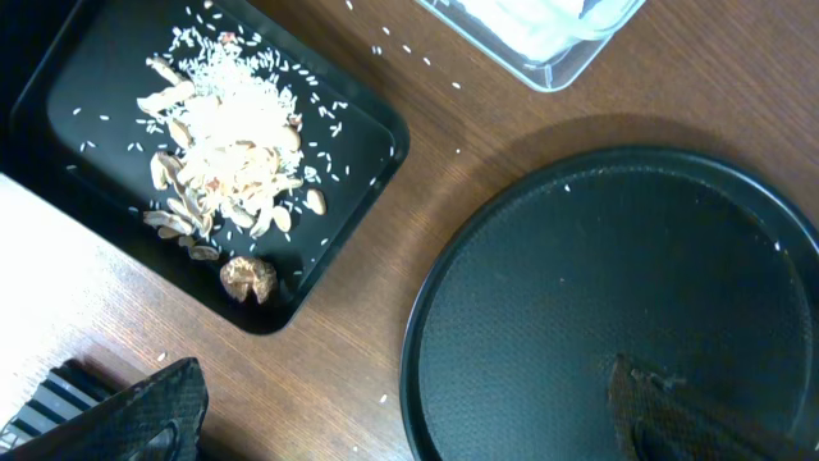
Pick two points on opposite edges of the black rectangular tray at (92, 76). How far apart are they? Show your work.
Physical size ≈ 25.8 cm
Opposite edges: (55, 39), (346, 238)
Apparent size = √((346 - 55)² + (238 - 39)²) = 353 px
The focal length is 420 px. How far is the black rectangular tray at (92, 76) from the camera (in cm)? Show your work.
Distance from the camera = focal length × physical size / apparent size = 420 × 25.8 / 353 = 30.7 cm
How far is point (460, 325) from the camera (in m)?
0.337
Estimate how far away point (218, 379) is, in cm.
33.7
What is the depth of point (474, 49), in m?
0.315
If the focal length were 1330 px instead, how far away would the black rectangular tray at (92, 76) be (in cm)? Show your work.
Distance from the camera = focal length × physical size / apparent size = 1330 × 25.8 / 353 = 97.2 cm
